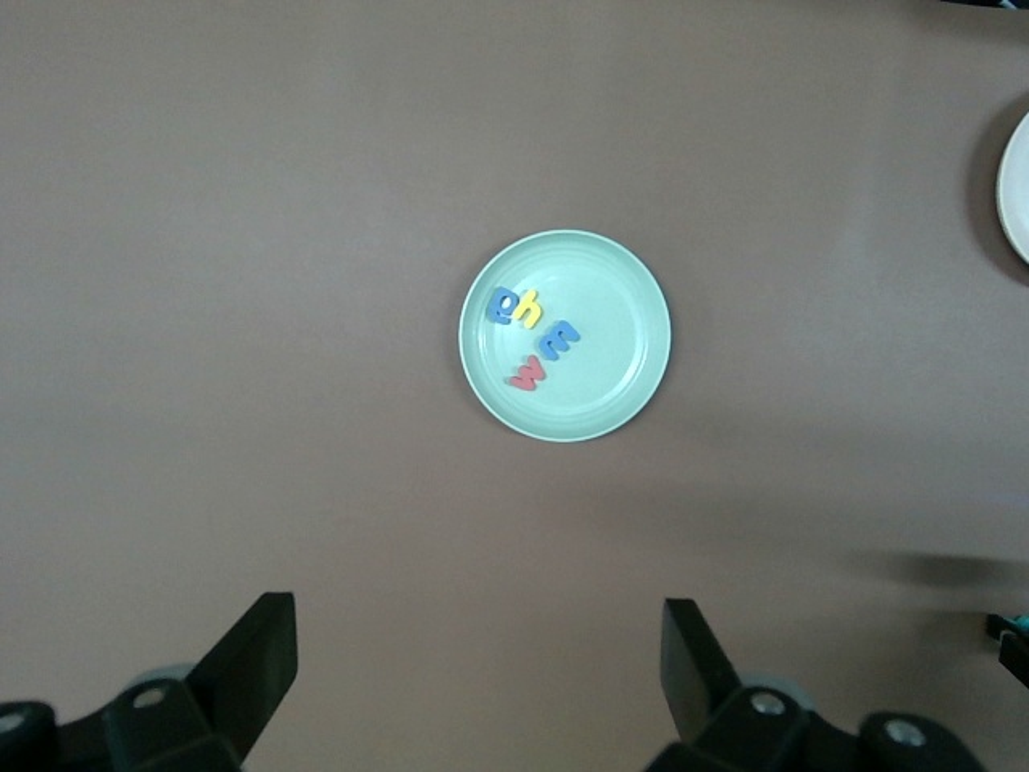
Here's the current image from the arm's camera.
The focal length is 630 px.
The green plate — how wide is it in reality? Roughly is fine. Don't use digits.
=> twenty centimetres
